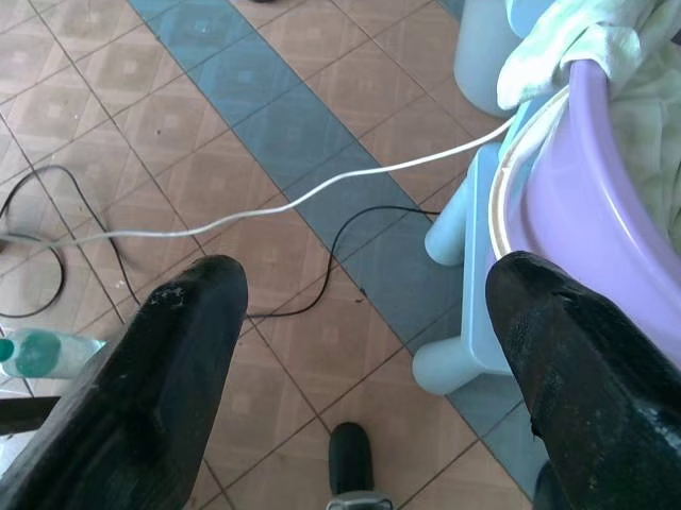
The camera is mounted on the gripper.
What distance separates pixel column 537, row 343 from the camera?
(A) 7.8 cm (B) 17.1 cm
A
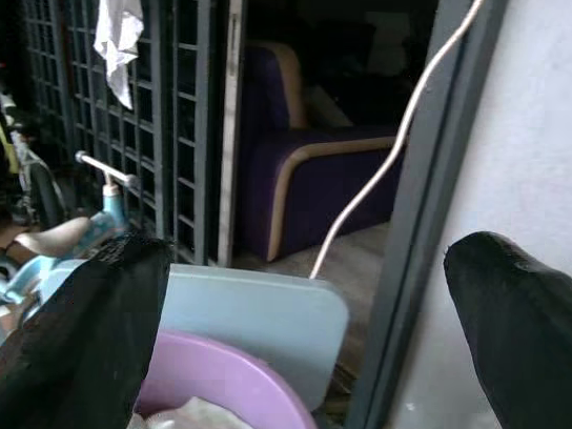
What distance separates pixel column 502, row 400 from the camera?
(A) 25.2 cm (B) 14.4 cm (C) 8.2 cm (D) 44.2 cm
C
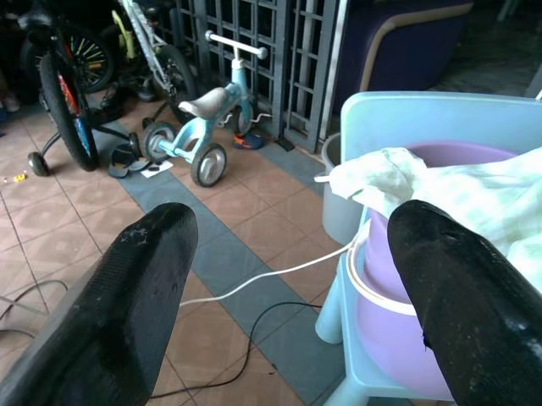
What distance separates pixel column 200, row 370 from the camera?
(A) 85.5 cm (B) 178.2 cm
A
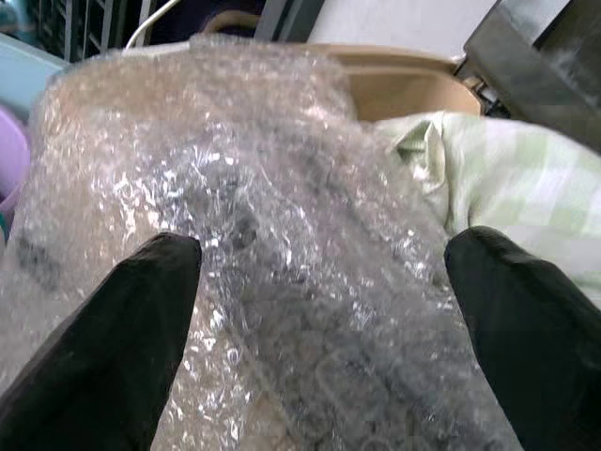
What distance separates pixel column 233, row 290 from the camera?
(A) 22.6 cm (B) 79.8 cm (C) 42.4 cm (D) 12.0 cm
D
